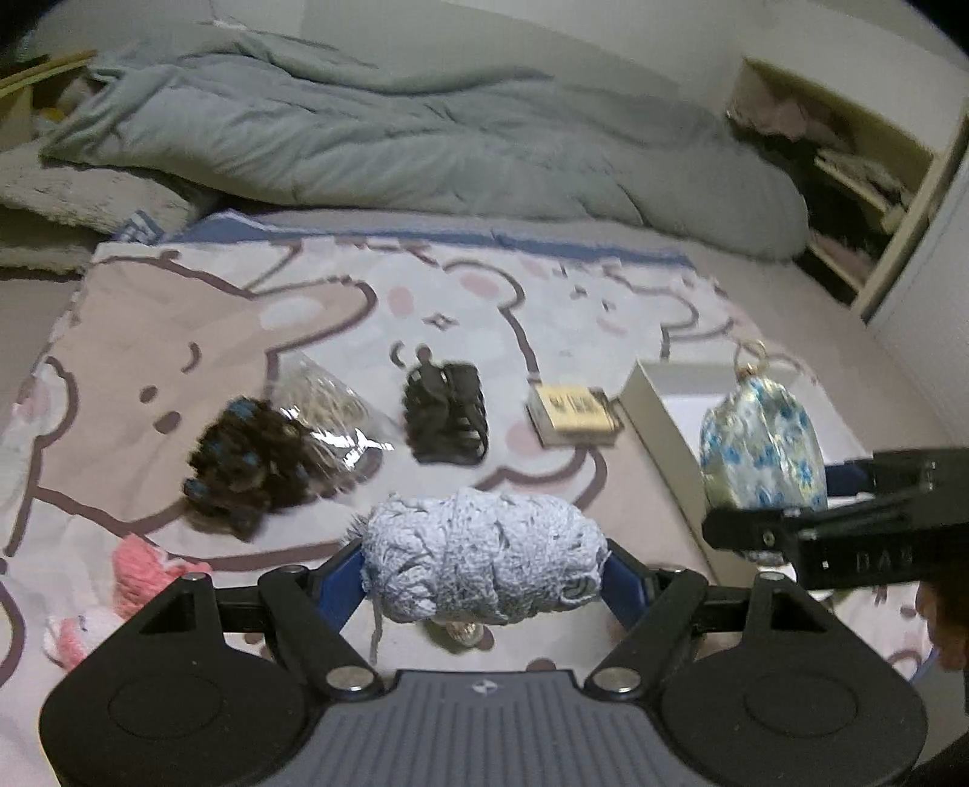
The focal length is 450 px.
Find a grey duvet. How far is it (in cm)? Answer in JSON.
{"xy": [393, 133], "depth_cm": 62.8}
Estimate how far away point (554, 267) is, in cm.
59.3
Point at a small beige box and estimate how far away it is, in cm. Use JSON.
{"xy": [572, 414], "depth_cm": 37.4}
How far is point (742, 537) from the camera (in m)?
0.160
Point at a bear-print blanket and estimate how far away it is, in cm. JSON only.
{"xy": [181, 339], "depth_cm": 35.8}
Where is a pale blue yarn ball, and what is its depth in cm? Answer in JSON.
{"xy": [478, 545], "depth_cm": 12.3}
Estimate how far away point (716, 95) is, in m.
1.095
